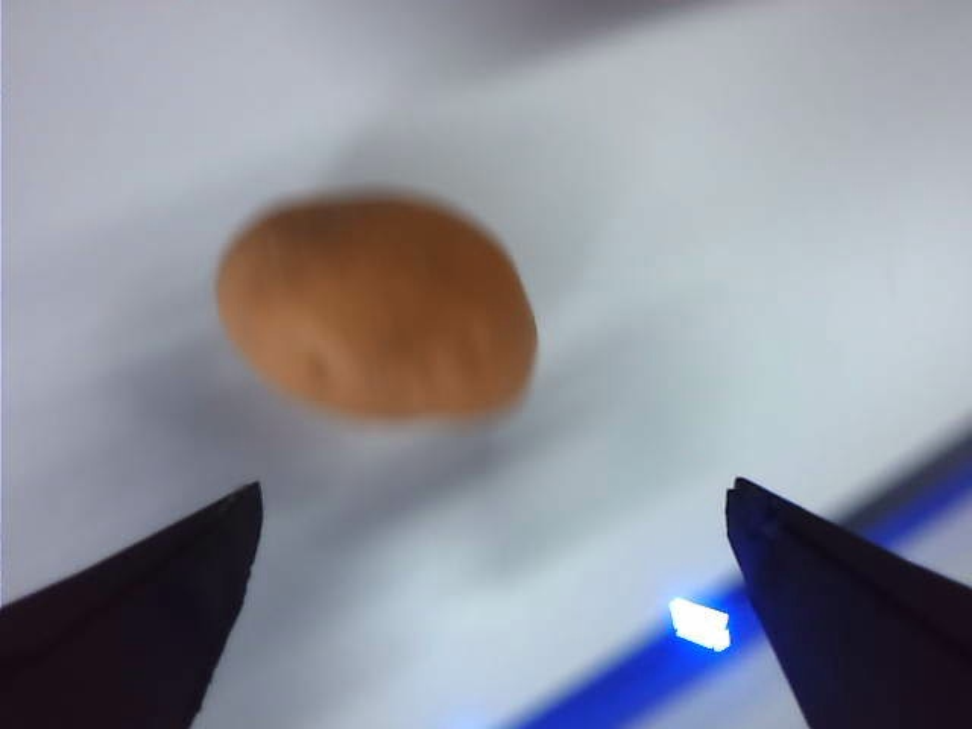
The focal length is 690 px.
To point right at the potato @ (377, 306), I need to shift 0.03 m to the left and 0.03 m up.
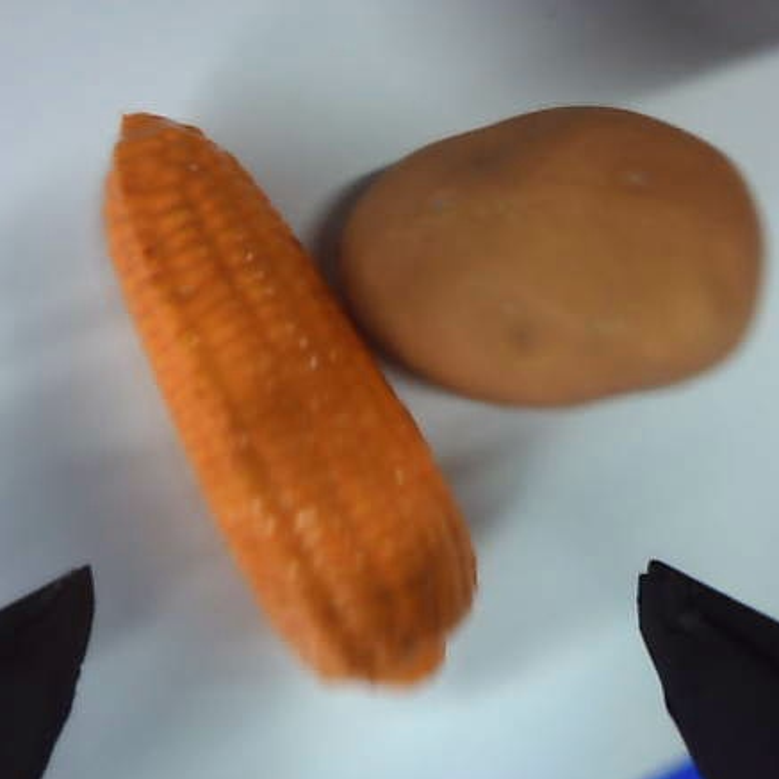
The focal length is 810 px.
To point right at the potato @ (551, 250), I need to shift 0.03 m to the right and 0.05 m up.
